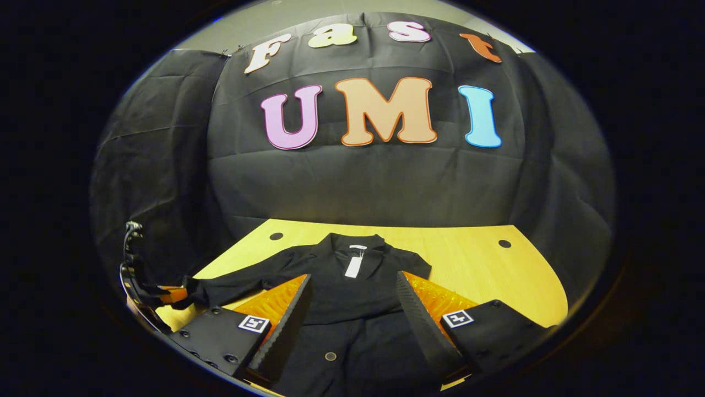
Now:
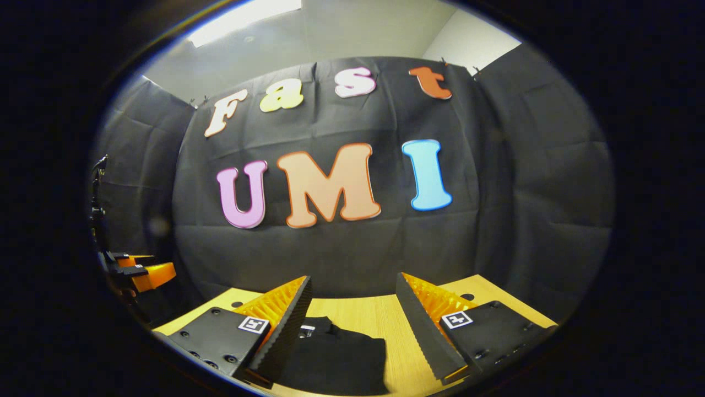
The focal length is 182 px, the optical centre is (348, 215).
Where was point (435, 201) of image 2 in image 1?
[487, 140]
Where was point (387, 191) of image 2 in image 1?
[443, 122]
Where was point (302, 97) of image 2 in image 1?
[355, 37]
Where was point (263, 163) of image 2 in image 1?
[317, 87]
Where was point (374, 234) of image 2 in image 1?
[427, 160]
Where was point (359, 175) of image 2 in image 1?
[419, 103]
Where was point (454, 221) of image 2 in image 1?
[502, 164]
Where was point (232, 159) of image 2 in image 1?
[280, 87]
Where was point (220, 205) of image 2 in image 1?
[264, 130]
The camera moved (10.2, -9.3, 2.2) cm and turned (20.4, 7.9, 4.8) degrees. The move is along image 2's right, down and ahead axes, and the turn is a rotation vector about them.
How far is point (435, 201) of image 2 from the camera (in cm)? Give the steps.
Match in image 1: (487, 140)
Lens distortion: too large to triangulate
Depth ≈ 63.6 cm
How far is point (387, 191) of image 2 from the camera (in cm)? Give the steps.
Match in image 1: (443, 122)
Lens distortion: too large to triangulate
Depth ≈ 64.8 cm
